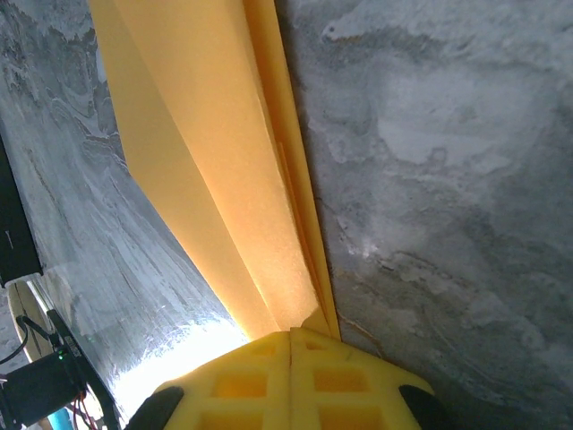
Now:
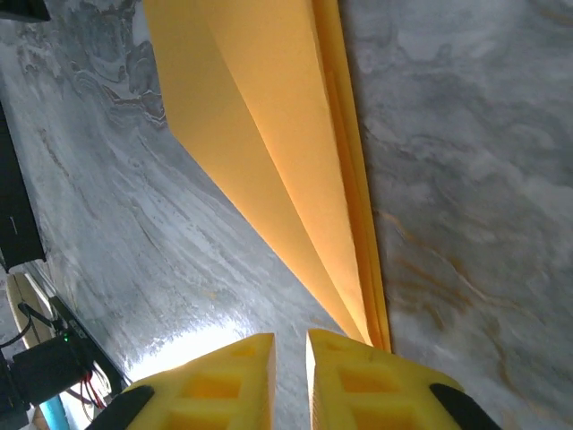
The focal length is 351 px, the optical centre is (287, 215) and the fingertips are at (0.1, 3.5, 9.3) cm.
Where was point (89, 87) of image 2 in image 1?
[64, 117]
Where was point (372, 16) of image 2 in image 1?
[346, 93]
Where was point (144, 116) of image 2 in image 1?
[114, 158]
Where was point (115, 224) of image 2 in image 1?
[96, 258]
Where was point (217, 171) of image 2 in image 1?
[176, 226]
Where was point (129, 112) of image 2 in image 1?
[100, 150]
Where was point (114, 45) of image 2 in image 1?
[81, 77]
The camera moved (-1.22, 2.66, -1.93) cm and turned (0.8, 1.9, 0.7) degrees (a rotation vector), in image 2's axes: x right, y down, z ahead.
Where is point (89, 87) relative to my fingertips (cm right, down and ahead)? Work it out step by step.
Match in image 1: (64, 117)
Lens distortion: small
Corrected for the turn = (64, 117) rotated by (-0.8, -1.9, -0.7) degrees = (47, 123)
Parallax in x = 47 - 89 = -42 px
Pixels from centre = 47 - 287 = -240 px
Depth = (focal length * move right - pixels from centre * move ahead) / parallax = (351 * (-1.22) - (-240) * (-1.93)) / (-42) = (-428.22 - 463.2) / (-42) = -891.42 / (-42) = 21.2 cm
Right of the camera ≈ -12.1 cm
Down from the camera ≈ -7.8 cm
From the fingertips = (right, down, depth) - fingertips = (-12.1, -7.8, 21.2) - (0.1, 3.5, 9.3) = (-12.2, -11.3, 11.9) cm
Is that point where the fingertips would close? no
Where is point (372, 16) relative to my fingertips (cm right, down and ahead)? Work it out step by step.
Match in image 1: (346, 93)
Lens distortion: small
Corrected for the turn = (346, 93) rotated by (-0.8, -1.9, -0.7) degrees = (332, 98)
Parallax in y = 98 - 16 = 82 px
Pixels from centre = 98 - 215 = -117 px
Depth = (focal length * move down - pixels from centre * move ahead) / parallax = (351 * 2.66 - (-117) * (-1.93)) / 82 = (933.66 - 225.81) / 82 = 707.85 / 82 = 8.6 cm
Right of the camera = (x - centre x) * depth / focal length = (372 - 287) * 8.6 / 351 = 2.1 cm
Down from the camera = (y - centre y) * depth / focal length = (16 - 215) * 8.6 / 351 = -4.9 cm
From the fingertips = (right, down, depth) - fingertips = (2.1, -4.9, 8.6) - (0.1, 3.5, 9.3) = (2.0, -8.4, -0.7) cm
Is that point where the fingertips would close? no
